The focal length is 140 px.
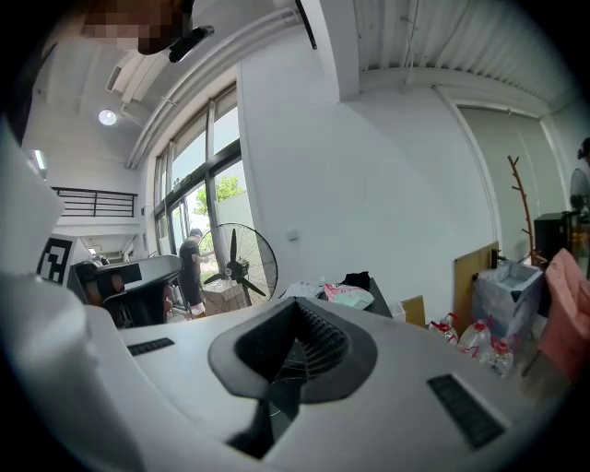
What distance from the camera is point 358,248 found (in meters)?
1.24

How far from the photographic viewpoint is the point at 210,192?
2310 mm

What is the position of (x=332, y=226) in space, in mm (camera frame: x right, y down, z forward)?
(350, -60, 1309)

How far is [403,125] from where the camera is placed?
39.65 inches

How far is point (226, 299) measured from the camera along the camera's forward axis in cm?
152.2

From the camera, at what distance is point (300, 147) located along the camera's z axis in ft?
4.51

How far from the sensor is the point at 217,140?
2.37 meters

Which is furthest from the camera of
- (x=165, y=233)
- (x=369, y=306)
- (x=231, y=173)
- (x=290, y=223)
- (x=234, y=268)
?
(x=165, y=233)

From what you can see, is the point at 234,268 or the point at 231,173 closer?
the point at 234,268

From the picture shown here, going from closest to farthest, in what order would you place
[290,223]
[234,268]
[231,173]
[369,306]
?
1. [369,306]
2. [234,268]
3. [290,223]
4. [231,173]

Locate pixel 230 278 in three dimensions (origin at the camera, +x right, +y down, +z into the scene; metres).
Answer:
(-0.627, 0.442, 1.222)

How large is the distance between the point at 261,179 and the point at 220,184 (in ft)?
4.18

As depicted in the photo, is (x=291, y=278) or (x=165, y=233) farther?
(x=165, y=233)

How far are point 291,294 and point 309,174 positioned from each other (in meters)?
1.13

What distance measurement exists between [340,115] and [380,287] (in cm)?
181.6

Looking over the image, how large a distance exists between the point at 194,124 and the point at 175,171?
1.43 meters

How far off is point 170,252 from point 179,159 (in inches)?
103.30

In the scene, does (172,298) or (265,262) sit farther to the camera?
(172,298)

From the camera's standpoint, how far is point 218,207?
234.3 cm

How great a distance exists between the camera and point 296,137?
1384 millimetres

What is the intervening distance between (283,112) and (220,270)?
1.97m

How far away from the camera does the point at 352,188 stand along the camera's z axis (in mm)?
1230

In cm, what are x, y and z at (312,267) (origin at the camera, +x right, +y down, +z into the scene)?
(16.5, 35.9, 138.7)
